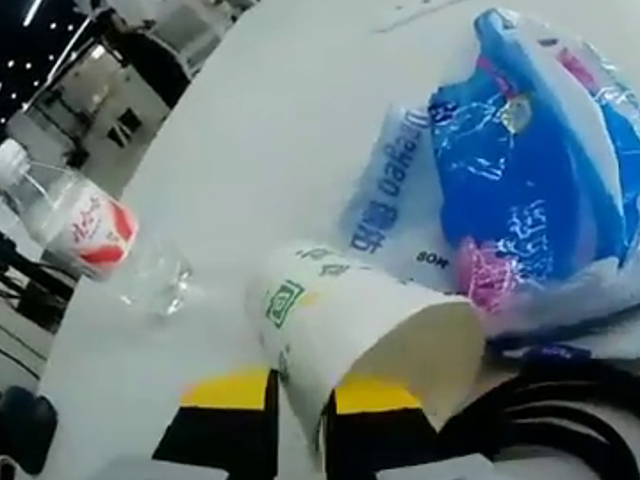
Input: How much more distant from the viewpoint is the surface at 453,116 than the surface at 574,455?
Output: 7.4 cm
Input: Give me the depth of the surface at 336,157.
Output: 26.6 cm
Input: I need to know: is the surface at 451,256 nearer the camera than the surface at 350,106 is? Reply YES or NO.
Output: YES
Input: What depth would a depth sensor at the camera report for the surface at 163,306?
Output: 26.9 cm
Input: Please verify whether the lens is less than 10 cm from the surface at 79,202. Reply YES or NO.
Output: NO
Input: Say how far the surface at 79,202 is from the surface at 451,256.
Output: 22.0 cm
Input: Determine the distance from the surface at 163,306 to the surface at 350,106.
Output: 21.8 cm
